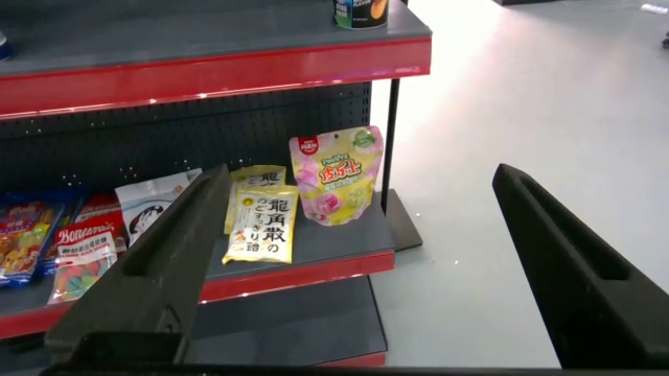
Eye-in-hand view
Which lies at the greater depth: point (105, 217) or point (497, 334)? point (497, 334)
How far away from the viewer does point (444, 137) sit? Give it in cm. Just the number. 179.2
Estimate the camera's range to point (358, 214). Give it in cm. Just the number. 74.2
